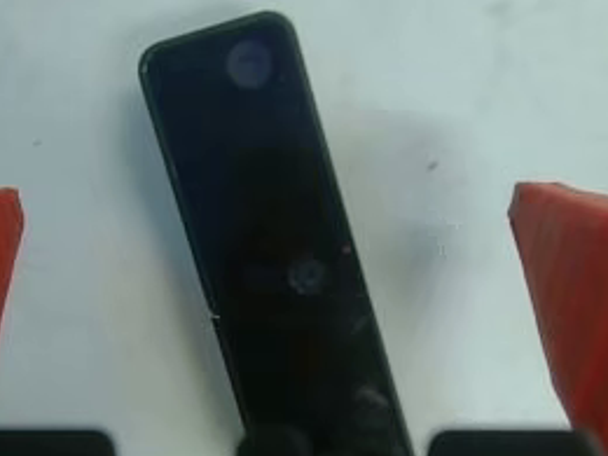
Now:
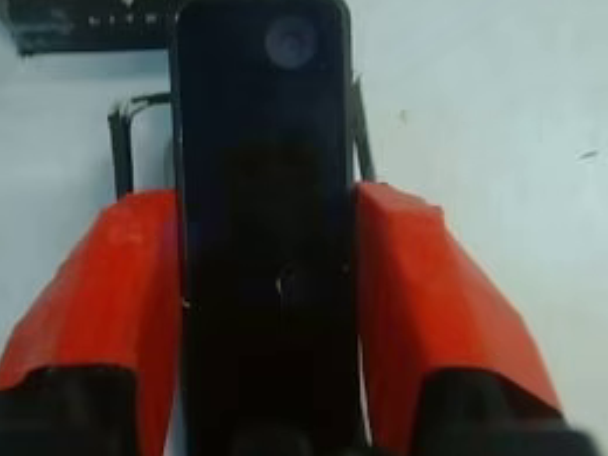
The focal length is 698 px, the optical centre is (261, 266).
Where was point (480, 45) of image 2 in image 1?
out of view
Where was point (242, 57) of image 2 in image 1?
moved
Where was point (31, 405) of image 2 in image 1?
on the gripper
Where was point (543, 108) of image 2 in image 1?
out of view
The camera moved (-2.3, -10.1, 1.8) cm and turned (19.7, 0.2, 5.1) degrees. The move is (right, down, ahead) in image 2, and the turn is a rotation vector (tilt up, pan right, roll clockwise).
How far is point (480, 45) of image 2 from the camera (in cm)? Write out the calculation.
In image 1: out of view, so can't triangulate
Depth ≈ 15.6 cm
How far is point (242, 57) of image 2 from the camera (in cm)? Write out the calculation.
In image 1: it moved, so can't triangulate
Depth ≈ 11.0 cm
